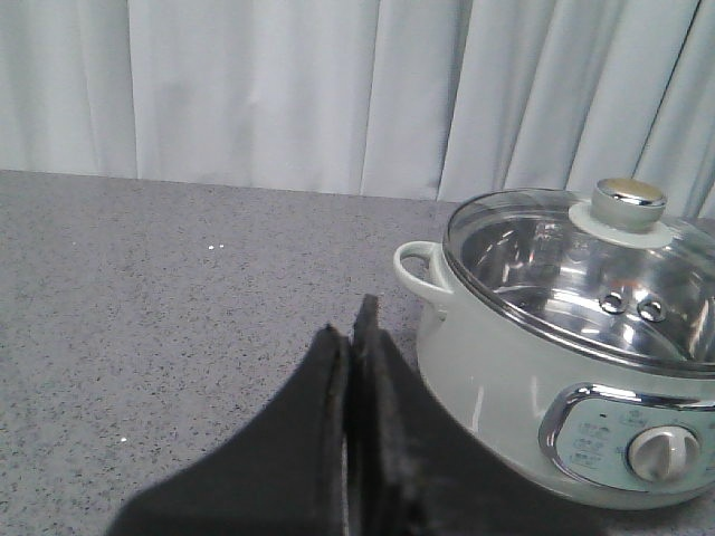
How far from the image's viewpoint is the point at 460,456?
6.6 cm

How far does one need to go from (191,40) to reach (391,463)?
0.70m

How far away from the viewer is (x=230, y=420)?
0.41 metres

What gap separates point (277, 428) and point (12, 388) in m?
0.44

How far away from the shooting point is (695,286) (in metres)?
0.43

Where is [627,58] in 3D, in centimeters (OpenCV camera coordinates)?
(34.9, -24.0, 71.7)

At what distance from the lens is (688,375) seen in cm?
30.1

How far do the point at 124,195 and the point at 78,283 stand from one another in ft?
0.69

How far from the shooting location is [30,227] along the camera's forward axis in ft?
2.07

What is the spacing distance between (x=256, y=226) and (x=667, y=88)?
1.898 feet

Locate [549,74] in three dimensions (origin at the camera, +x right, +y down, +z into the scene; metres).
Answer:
(0.251, -0.223, 0.728)

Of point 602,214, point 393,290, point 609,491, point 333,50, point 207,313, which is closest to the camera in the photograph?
point 609,491

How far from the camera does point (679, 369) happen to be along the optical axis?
30.0cm

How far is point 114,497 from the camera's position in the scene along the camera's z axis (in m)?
0.35

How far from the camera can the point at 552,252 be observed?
0.50 m

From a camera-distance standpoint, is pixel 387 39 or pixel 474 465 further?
pixel 387 39

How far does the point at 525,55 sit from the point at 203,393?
574 mm

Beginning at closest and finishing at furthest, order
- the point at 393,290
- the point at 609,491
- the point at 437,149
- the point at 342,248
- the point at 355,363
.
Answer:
the point at 355,363, the point at 609,491, the point at 393,290, the point at 342,248, the point at 437,149

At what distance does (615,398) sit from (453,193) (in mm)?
530

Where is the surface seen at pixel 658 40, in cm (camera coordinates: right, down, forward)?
(38.3, -25.8, 70.4)

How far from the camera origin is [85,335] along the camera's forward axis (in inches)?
18.87

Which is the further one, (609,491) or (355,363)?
(609,491)

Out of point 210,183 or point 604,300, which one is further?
point 210,183
